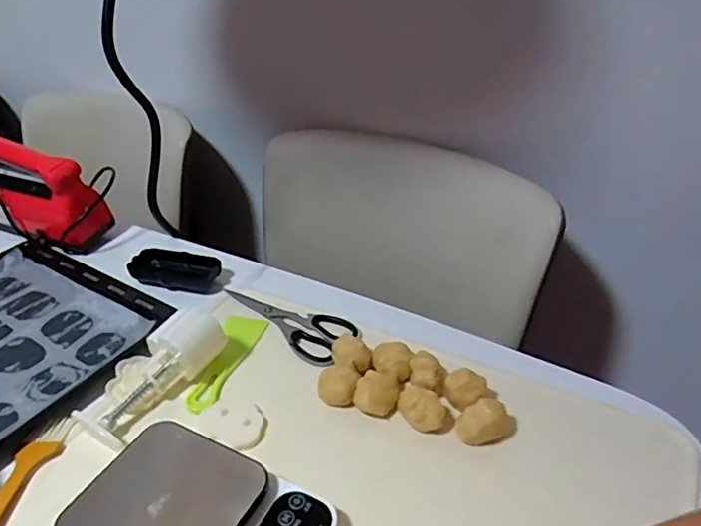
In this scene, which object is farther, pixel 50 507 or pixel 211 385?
pixel 211 385

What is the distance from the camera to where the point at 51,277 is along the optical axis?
688 millimetres

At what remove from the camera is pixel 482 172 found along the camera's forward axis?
2.419 ft

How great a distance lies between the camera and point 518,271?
74.6 centimetres

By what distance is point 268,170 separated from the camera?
856 millimetres

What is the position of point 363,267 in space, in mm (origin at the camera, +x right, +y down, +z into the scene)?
(19, 8, 874)

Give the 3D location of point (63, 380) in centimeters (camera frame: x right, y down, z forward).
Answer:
(-28.8, 11.8, 55.8)

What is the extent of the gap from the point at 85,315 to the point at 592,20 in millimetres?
623

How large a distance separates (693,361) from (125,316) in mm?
825

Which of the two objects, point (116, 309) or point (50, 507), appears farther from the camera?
point (116, 309)

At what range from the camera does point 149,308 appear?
636mm

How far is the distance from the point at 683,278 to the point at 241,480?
0.687m

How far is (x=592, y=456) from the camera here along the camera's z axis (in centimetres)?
48.7

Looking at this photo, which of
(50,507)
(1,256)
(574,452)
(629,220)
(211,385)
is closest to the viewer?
(50,507)

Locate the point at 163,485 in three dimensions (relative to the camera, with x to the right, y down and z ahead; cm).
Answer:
(-14.1, 16.9, 42.3)

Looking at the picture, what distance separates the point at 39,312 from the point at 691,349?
35.83 inches

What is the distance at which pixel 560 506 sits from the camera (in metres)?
0.450

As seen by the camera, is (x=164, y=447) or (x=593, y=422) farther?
(x=593, y=422)

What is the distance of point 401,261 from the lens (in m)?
0.845

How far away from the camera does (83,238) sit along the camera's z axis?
0.753 meters

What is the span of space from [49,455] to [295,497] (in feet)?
0.739

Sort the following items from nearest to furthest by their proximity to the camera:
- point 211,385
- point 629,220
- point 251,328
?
point 211,385, point 251,328, point 629,220

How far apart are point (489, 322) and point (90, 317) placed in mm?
520
